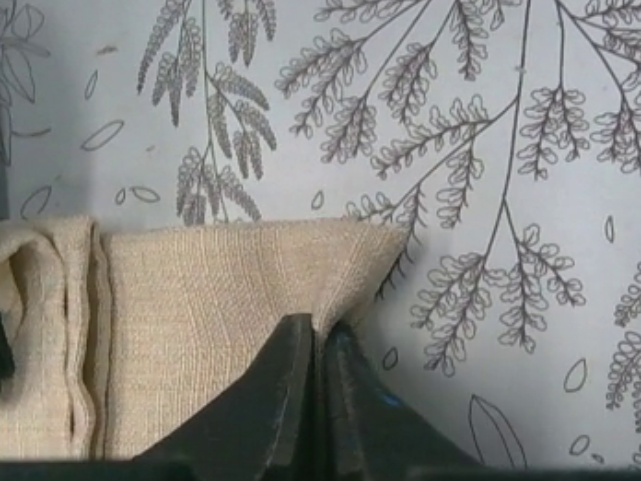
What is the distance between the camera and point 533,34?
14.8cm

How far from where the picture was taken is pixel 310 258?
0.155 meters

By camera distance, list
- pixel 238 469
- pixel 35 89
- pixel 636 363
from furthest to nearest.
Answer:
pixel 35 89, pixel 636 363, pixel 238 469

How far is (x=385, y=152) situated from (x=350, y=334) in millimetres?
43

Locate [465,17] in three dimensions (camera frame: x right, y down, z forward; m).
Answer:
(0.031, -0.047, 0.153)

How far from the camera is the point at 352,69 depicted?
15.9 centimetres

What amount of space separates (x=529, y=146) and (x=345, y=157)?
0.039 m

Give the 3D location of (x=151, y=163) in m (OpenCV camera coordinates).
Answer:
(-0.040, -0.018, 0.173)

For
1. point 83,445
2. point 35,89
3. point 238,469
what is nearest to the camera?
point 238,469

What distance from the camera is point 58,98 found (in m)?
0.183

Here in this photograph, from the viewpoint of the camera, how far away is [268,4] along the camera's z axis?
0.548 feet

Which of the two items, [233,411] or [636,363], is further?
[636,363]

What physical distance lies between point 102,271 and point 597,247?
11.0 cm

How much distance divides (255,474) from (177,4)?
133mm

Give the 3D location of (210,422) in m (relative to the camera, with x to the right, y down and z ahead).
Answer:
(-0.014, 0.023, 0.089)

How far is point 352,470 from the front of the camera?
7.3 cm

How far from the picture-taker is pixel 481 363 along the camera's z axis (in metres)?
0.145

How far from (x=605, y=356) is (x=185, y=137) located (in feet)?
0.340

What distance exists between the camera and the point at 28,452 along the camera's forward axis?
17.1cm

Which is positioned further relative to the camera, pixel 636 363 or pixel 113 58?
pixel 113 58

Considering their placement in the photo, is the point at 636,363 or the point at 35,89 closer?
the point at 636,363

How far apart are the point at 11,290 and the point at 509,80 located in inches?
4.77

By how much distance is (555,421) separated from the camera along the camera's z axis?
0.458ft
